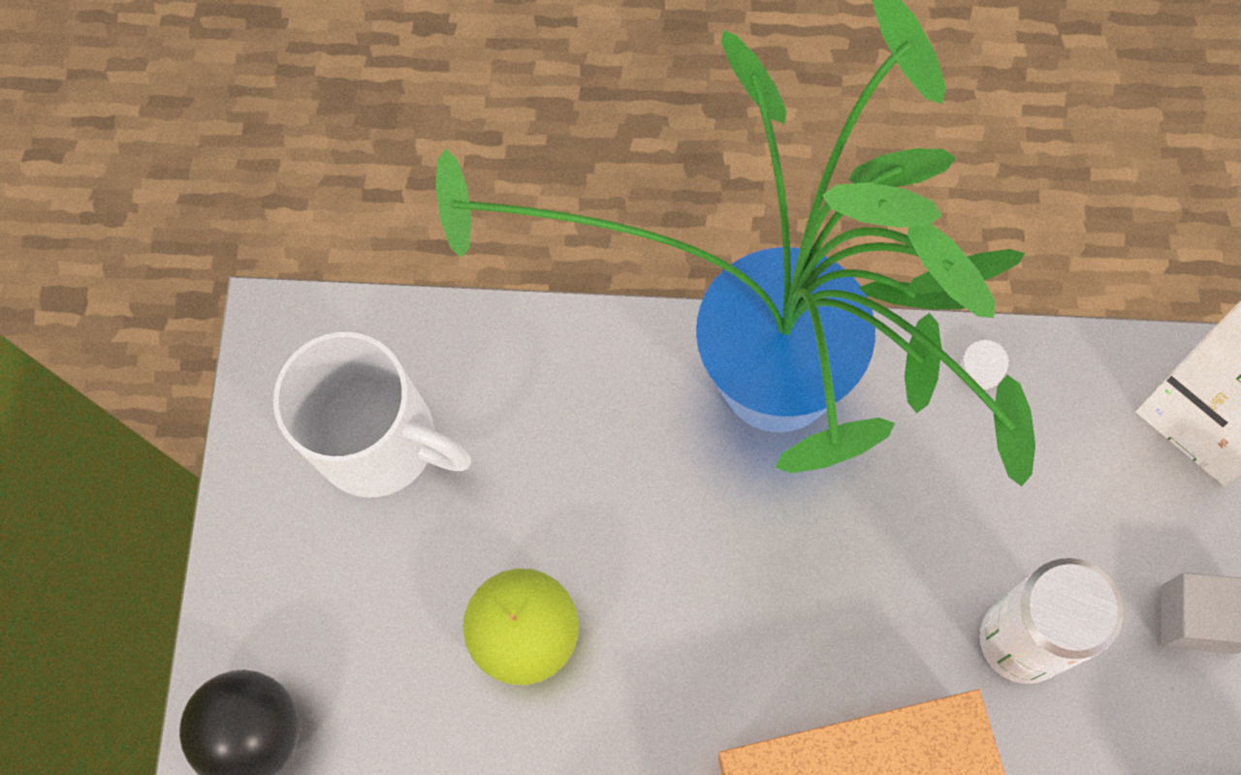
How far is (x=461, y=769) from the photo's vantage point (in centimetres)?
92.6

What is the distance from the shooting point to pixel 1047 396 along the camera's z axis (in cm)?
97.2

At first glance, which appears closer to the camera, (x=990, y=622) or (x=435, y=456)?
(x=990, y=622)

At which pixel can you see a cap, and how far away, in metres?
(985, 363), 0.963 metres

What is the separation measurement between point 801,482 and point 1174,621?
23.3 centimetres

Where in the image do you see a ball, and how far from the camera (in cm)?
(239, 726), 87.3 cm

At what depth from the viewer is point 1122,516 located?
94.8cm

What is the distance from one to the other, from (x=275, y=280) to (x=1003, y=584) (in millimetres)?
507

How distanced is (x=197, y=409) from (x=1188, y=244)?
127.5 cm

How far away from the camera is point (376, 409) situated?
38.95 inches

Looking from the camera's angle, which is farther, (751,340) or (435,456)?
(435,456)

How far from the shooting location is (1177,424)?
3.063 ft

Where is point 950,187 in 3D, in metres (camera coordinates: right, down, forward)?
(0.427, -0.259, 1.993)

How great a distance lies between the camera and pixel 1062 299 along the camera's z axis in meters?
1.942

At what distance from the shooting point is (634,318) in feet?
3.287

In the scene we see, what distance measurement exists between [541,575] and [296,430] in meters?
0.173

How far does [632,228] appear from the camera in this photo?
769 millimetres

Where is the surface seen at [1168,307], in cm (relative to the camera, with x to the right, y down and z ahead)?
(68.7, -10.0, 193.1)

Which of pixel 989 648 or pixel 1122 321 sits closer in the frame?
pixel 989 648
